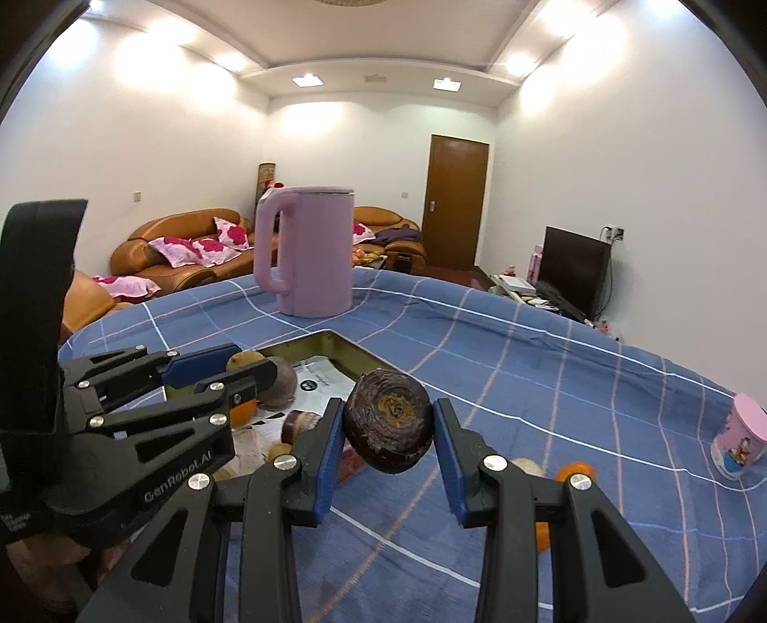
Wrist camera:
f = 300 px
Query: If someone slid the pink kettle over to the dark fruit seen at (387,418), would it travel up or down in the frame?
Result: down
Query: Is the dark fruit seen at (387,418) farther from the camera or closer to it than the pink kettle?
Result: closer
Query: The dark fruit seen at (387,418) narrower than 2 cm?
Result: No
